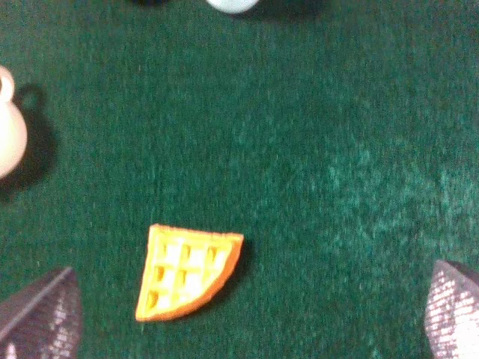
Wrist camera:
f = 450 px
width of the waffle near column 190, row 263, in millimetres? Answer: roughly 72mm
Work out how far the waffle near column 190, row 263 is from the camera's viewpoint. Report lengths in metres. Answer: It's roughly 0.406m from the lens.
